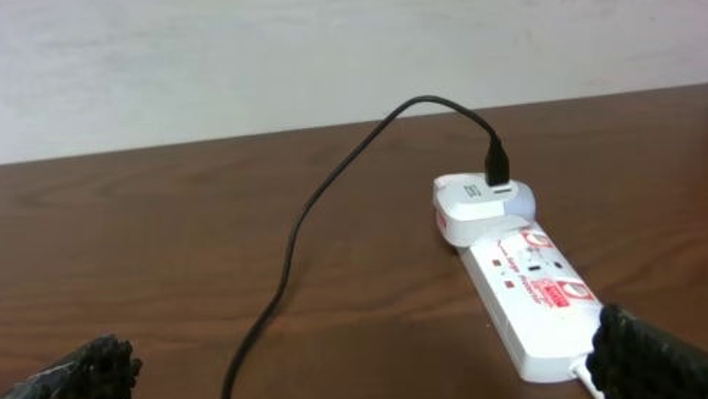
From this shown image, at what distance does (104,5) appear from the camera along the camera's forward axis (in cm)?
51.1

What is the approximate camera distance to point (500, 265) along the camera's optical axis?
1.050 ft

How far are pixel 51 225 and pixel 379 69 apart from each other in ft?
1.33

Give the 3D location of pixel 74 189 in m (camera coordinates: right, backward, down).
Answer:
(-0.317, -0.519, -0.011)

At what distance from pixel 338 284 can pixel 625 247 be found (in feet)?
0.74

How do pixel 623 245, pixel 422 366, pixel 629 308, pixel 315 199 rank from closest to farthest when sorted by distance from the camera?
pixel 422 366, pixel 629 308, pixel 623 245, pixel 315 199

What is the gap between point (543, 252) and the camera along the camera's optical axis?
327mm

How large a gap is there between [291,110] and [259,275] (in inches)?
11.45

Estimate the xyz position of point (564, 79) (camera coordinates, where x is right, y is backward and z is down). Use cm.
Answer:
(27.9, -62.0, -15.8)

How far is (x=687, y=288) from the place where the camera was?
32.6 cm

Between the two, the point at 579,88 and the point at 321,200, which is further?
the point at 579,88

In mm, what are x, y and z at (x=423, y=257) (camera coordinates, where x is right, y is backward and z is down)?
(56, -375, 46)

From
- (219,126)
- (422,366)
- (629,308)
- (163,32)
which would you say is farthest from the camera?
(219,126)

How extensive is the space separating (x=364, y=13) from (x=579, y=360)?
0.44 metres

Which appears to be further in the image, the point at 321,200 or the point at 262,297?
the point at 321,200

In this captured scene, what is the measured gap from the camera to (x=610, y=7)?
577mm

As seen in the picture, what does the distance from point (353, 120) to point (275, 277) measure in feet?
1.00

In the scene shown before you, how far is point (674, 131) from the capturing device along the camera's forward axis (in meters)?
0.53

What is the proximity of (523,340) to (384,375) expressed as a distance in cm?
8.3

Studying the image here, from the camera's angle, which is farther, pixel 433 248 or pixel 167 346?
pixel 433 248

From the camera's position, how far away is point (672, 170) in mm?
458

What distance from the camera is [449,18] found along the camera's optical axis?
1.847 ft

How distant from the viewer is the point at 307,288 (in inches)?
13.94
